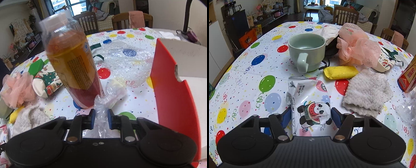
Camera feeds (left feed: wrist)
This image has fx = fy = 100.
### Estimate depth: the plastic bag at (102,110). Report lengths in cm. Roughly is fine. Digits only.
15

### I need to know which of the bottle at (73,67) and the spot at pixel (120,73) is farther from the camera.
spot at pixel (120,73)

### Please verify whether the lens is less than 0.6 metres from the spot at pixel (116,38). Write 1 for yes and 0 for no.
1

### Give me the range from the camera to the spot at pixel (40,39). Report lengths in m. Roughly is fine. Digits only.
3.22

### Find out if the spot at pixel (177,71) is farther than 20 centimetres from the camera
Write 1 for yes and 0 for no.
0

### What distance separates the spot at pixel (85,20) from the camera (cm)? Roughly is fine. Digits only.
137

